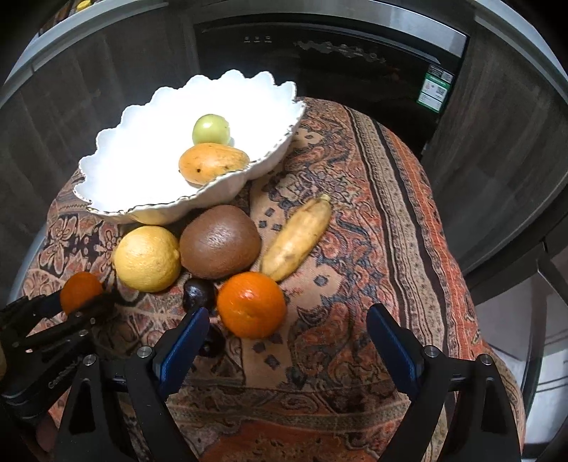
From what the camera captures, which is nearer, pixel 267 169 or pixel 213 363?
pixel 213 363

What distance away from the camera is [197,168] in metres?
0.188

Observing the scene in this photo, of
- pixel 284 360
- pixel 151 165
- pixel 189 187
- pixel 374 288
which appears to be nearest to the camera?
pixel 284 360

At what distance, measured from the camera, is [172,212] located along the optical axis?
14.8 cm

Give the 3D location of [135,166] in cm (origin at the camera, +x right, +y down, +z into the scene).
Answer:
(-20.7, -10.6, 23.3)

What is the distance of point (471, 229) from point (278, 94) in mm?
538

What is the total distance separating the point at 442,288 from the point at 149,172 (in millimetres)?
355

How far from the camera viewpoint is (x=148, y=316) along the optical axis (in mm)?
152

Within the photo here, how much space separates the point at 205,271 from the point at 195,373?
0.079 metres

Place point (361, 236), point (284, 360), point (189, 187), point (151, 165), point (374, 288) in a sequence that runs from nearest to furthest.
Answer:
point (284, 360)
point (374, 288)
point (361, 236)
point (189, 187)
point (151, 165)

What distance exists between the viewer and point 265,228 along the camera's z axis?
19.2 cm

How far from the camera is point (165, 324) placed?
0.147 m

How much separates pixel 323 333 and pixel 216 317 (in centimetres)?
8.3

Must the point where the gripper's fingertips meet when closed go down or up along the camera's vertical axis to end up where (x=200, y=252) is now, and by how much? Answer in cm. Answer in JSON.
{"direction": "up", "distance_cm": 3.1}

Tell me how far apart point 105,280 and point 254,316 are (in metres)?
0.170

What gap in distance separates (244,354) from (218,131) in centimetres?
22.1

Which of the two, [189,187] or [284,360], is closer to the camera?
[284,360]

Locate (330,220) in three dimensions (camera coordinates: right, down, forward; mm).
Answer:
(41, -22, 203)

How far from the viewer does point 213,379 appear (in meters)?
0.129

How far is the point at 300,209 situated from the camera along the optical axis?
0.183 meters

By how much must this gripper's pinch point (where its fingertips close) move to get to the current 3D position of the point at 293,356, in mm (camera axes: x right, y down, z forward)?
(3, 40, 6)

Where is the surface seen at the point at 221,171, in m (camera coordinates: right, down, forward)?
(-0.061, -0.068, 0.191)

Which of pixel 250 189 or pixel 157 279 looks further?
pixel 250 189

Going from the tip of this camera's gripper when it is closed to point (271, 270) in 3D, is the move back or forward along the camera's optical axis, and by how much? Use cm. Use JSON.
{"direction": "forward", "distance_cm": 2.8}

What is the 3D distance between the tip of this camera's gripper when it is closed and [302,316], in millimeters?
33

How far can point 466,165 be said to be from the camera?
30.9 centimetres

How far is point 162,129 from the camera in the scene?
0.858 ft
